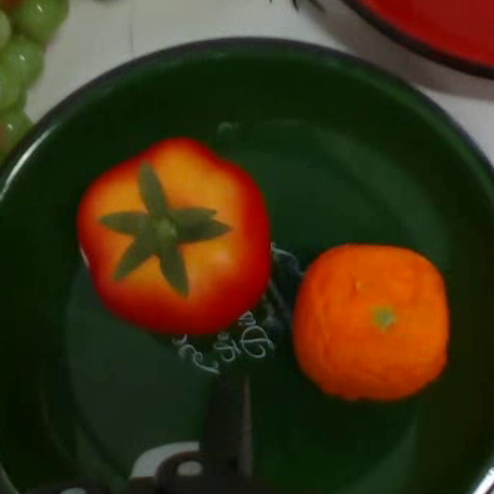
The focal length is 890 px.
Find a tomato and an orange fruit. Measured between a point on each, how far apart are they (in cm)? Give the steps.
Tomato: pixel (172, 221), depth ≈ 31.2 cm
Orange fruit: pixel (373, 315), depth ≈ 31.6 cm
Offset across the image ≈ 7.8 cm
Depth offset = 31.6 − 31.2 = 0.4 cm
Total distance = √(offset across the image² + depth offset²) = √(7.8² + 0.4²) = 7.8 cm
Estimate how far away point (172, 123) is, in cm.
37.4
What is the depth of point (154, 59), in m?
0.359
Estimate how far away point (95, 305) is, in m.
0.367
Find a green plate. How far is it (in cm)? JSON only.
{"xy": [67, 391], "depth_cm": 36.0}
